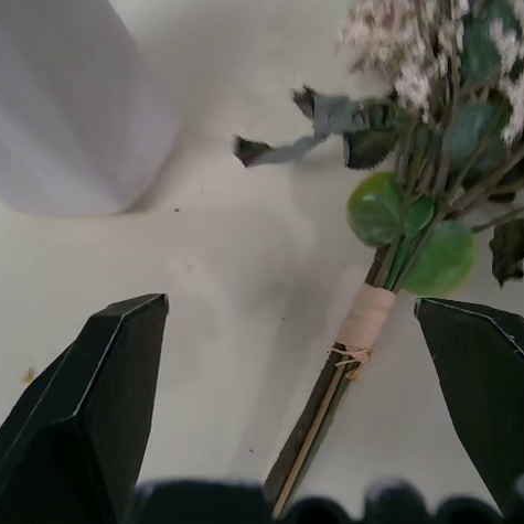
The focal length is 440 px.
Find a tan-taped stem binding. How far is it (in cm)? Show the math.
Pixel: (364, 320)
Edges: (349, 354), (379, 288)
Span in the image = √((379 - 349)² + (354 - 288)²) = 72 px
Actual span ≈ 2.7 cm
Depth = focal length · actual span / span in the image = 440 · 2.7 / 72 = 16.5 cm
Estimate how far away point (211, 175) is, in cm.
19.6
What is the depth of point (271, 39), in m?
0.22
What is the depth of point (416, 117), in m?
0.14
